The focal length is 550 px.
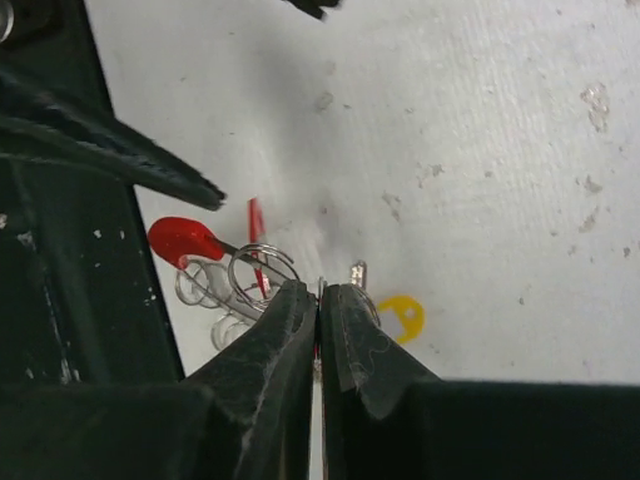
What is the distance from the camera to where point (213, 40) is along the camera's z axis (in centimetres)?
26.8

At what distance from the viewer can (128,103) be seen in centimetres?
28.1

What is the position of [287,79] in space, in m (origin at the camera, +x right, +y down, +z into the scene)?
(-0.016, -0.078, 0.262)

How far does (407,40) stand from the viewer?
0.817ft

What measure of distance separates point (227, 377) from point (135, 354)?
0.758 ft

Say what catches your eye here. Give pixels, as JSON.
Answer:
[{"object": "red-tagged key", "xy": [180, 238]}]

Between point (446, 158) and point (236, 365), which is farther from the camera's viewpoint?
point (446, 158)

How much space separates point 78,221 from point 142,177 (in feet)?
0.71

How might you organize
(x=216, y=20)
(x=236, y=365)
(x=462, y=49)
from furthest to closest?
(x=216, y=20)
(x=462, y=49)
(x=236, y=365)

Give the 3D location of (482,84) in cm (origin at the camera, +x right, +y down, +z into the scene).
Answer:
(7.4, -7.1, 24.4)

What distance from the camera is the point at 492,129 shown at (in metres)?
0.24

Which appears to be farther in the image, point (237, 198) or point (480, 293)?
point (237, 198)

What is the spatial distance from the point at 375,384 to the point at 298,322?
38 mm

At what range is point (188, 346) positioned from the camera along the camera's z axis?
0.29m

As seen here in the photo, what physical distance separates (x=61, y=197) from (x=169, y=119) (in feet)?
0.25

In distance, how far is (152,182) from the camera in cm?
10.0

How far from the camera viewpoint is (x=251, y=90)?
267mm

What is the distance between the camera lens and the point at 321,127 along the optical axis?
0.857 ft
